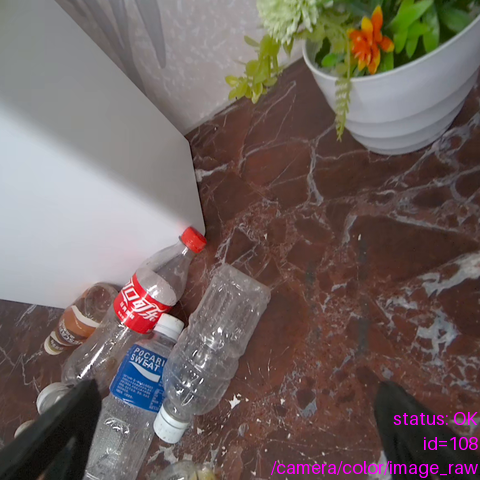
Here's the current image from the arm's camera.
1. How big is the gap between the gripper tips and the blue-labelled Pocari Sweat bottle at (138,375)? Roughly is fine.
The straight-line distance between the gripper tips and the blue-labelled Pocari Sweat bottle at (138,375) is 223 mm.
